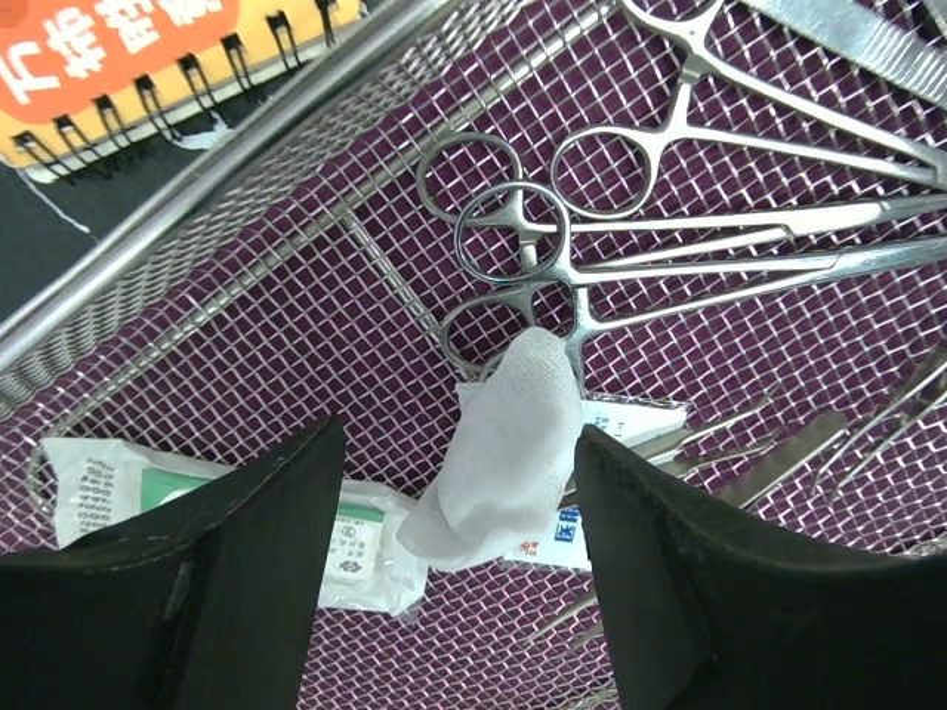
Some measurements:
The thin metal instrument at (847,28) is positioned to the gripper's right.
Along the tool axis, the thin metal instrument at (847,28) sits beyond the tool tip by 2.6in.
